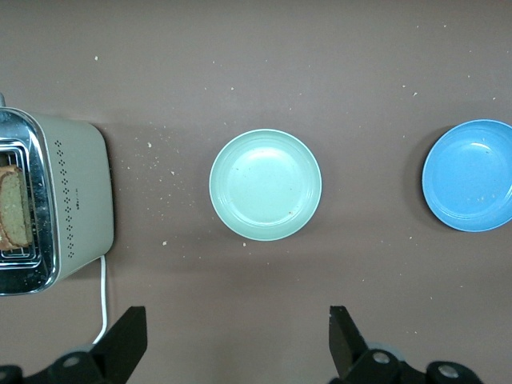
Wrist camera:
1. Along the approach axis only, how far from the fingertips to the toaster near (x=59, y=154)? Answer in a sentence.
The approach depth from the fingertips to the toaster near (x=59, y=154) is about 26.8 centimetres.
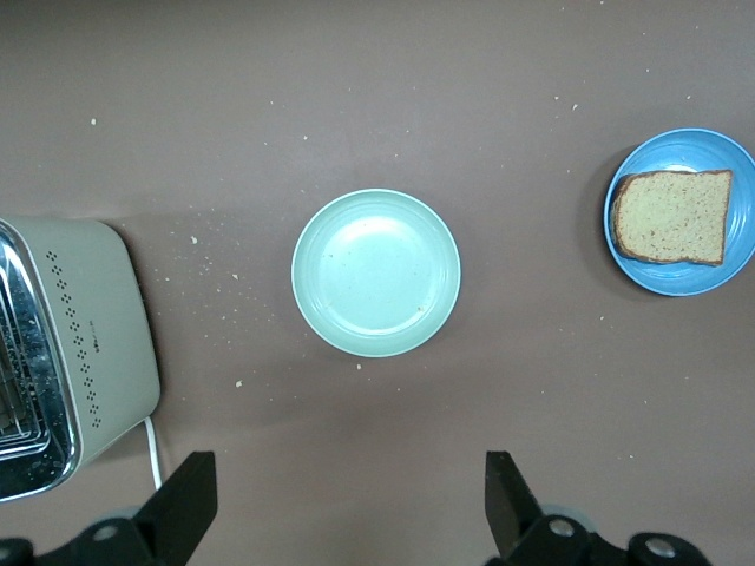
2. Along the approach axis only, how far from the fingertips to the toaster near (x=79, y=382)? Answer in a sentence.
The approach depth from the fingertips to the toaster near (x=79, y=382) is about 23.7 centimetres.
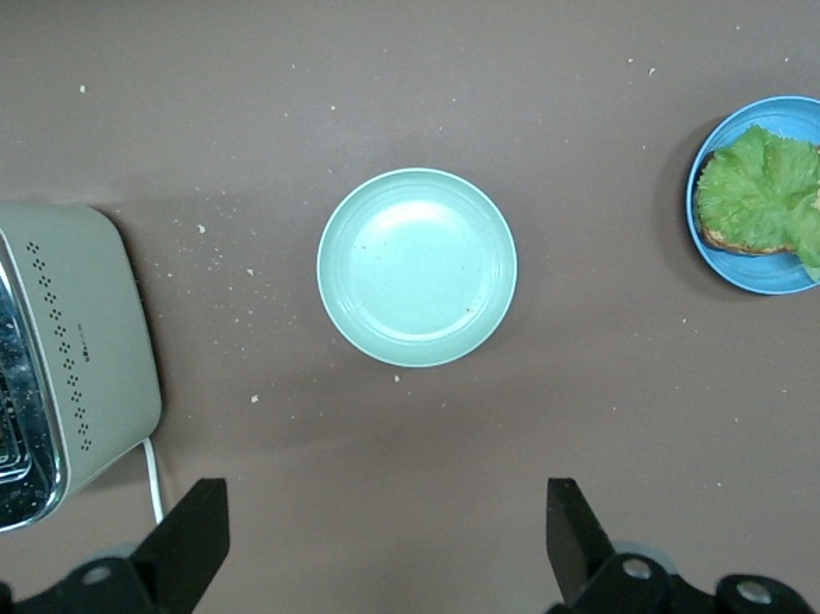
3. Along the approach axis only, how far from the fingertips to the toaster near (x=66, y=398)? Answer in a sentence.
The approach depth from the fingertips to the toaster near (x=66, y=398) is about 23.7 centimetres.
